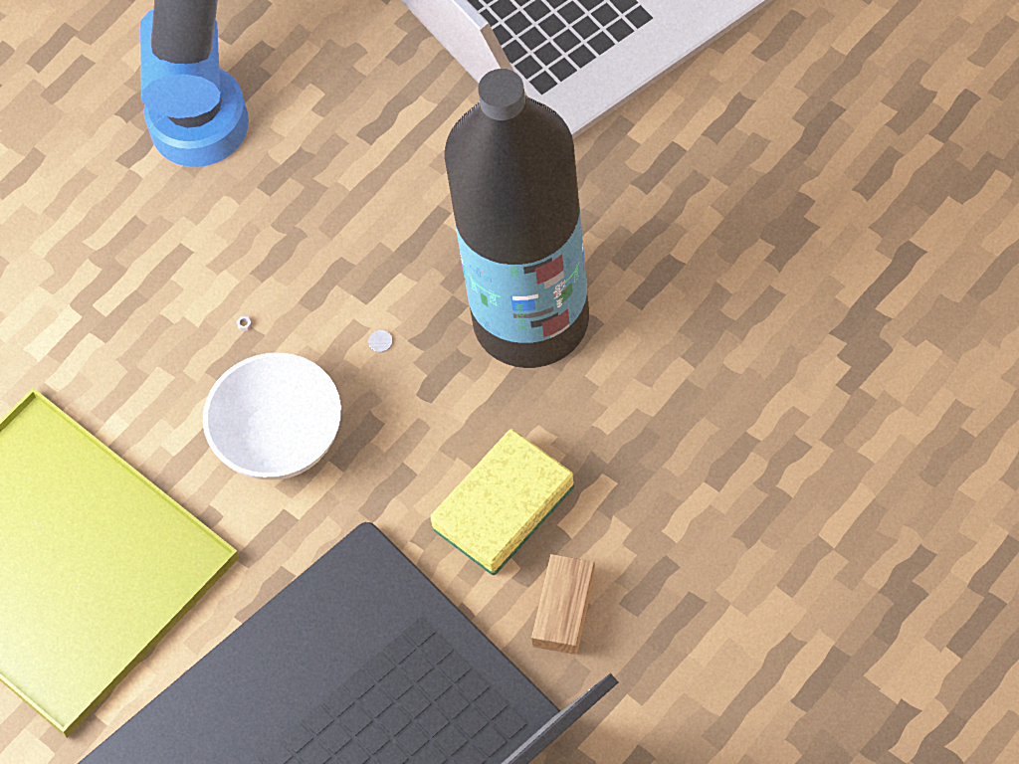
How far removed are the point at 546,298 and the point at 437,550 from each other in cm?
19.8

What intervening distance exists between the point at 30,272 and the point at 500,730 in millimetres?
528

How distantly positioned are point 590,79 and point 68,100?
0.413 m

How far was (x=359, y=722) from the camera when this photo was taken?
1.968m

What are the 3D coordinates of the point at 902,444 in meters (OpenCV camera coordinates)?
(0.284, 0.045, 2.051)

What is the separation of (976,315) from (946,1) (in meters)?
0.281

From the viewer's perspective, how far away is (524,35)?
2221mm

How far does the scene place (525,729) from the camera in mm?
1958

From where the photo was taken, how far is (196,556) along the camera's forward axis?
2.046 meters

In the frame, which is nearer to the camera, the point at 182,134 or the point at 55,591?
the point at 55,591

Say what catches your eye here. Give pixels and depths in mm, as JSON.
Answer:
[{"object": "coin", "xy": [380, 341], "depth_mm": 2117}, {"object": "bottle", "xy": [518, 224], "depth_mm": 1915}]

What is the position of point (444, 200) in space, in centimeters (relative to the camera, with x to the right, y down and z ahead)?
(-5.0, -13.9, 217.2)

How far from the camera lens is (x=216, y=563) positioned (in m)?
2.042

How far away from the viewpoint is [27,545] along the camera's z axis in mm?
2059

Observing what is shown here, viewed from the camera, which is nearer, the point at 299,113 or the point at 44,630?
the point at 44,630

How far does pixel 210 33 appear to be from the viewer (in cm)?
208.5

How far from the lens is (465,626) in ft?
6.550

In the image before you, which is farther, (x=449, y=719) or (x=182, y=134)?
(x=182, y=134)
